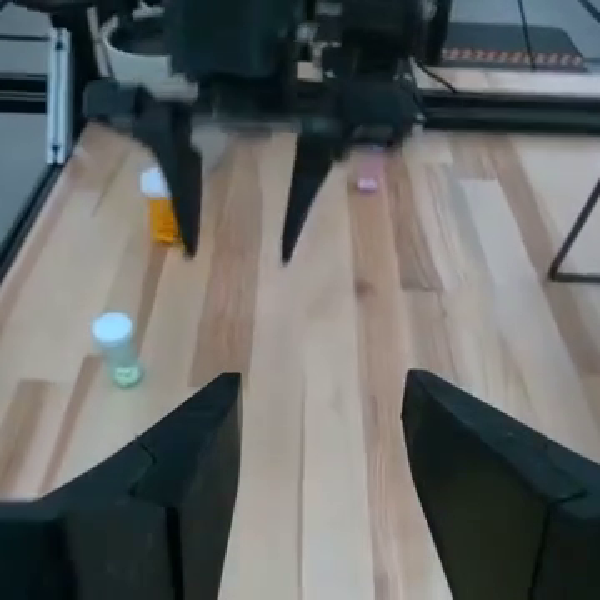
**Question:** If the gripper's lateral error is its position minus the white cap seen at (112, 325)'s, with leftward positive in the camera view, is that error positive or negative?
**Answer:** negative

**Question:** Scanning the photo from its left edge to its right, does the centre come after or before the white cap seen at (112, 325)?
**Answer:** after

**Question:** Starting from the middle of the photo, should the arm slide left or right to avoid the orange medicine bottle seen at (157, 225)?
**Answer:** right

